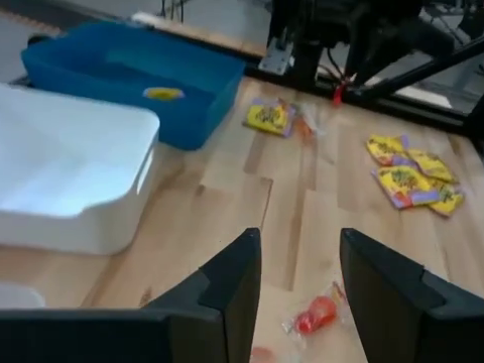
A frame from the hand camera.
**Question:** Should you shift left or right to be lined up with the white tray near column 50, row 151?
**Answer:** left

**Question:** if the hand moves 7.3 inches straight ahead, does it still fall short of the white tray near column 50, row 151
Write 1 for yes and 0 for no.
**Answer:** 1

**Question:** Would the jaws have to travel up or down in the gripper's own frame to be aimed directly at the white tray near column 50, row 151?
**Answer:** down

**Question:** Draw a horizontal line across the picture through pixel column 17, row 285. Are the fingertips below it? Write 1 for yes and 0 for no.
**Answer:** 0

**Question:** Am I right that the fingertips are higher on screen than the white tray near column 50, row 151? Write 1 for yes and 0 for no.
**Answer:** 0

